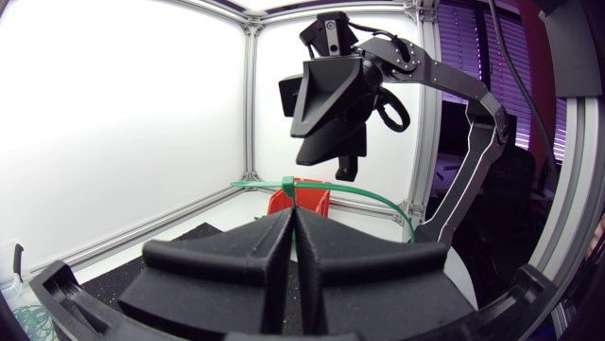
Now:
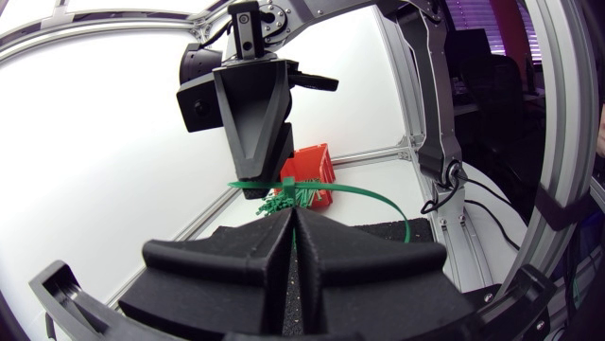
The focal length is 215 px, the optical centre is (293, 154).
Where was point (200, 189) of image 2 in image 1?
[199, 180]
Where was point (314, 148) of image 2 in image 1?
[316, 185]
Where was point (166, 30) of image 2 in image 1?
[220, 17]
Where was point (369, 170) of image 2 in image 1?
[360, 220]
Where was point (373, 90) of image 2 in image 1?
[393, 148]
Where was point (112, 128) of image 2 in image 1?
[137, 94]
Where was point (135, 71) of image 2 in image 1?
[177, 47]
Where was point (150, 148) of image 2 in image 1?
[166, 126]
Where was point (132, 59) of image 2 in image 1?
[179, 33]
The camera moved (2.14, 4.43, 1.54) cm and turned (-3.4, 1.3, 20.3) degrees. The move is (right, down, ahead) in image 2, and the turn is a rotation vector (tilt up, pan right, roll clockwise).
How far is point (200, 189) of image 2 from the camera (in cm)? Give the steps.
In image 1: (199, 180)
Lens distortion: too large to triangulate
Depth ≈ 74.8 cm
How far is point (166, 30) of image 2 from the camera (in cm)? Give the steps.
In image 1: (220, 17)
Lens distortion: too large to triangulate
Depth ≈ 64.7 cm
